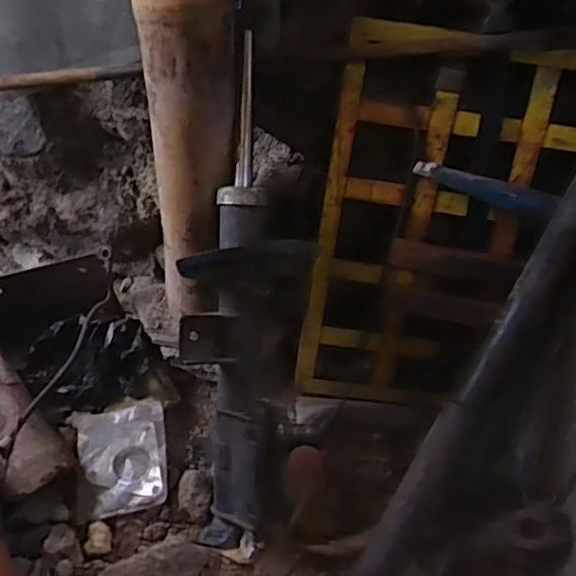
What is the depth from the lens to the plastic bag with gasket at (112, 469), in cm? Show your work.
Edge pixels: (123, 403), (123, 515)
Actual size across the line of sight ≈ 14.1 cm
Apparent size = 515 − 403 = 112 px
Focal length ≈ 610 px
Distance = focal length × actual size / apparent size = 610 × 14.1 / 112 = 76.8 cm
